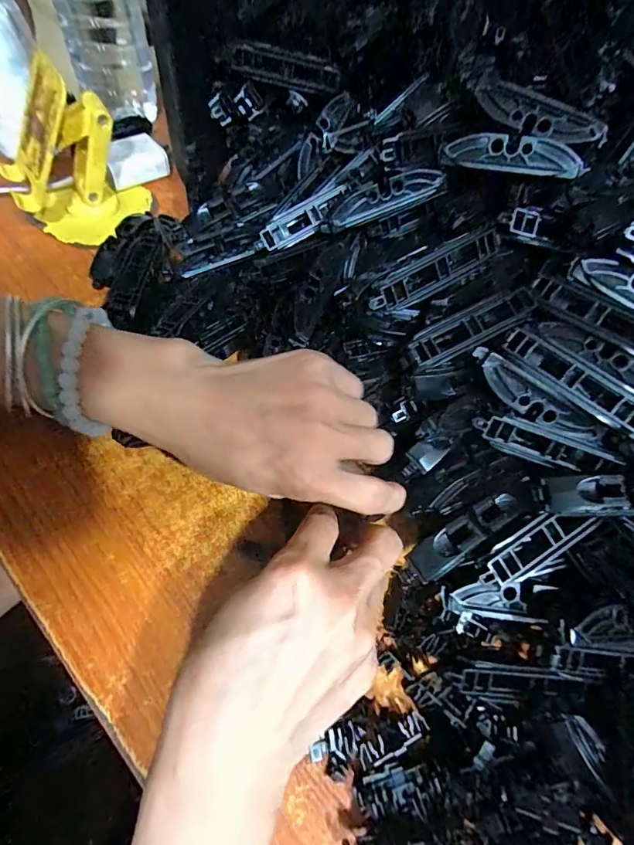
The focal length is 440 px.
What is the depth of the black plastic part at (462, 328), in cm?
23.3
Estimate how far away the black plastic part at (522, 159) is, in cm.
25.3
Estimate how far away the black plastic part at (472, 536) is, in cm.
21.9
